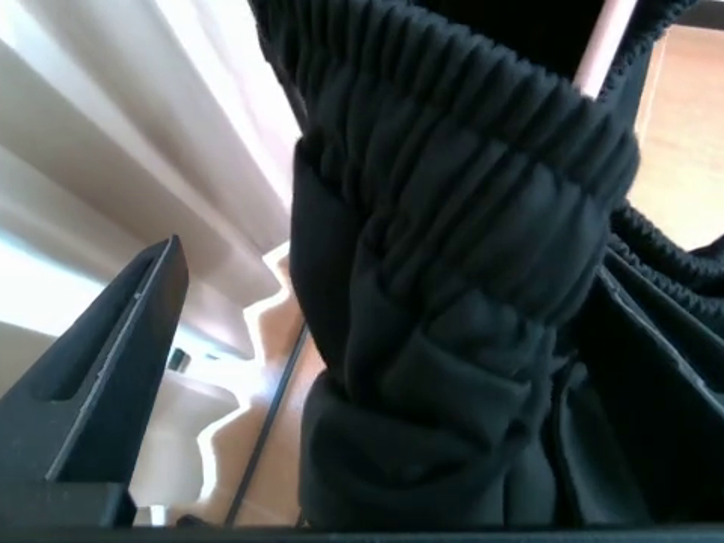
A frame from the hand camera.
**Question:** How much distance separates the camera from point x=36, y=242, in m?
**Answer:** 0.63 metres

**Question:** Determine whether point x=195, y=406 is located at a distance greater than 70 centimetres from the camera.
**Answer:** yes

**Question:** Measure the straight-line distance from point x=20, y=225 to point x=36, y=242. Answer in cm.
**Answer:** 3 centimetres

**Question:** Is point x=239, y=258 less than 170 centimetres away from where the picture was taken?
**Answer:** yes

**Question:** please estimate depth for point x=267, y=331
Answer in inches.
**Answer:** 52 inches

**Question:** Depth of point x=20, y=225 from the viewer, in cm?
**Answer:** 61 centimetres

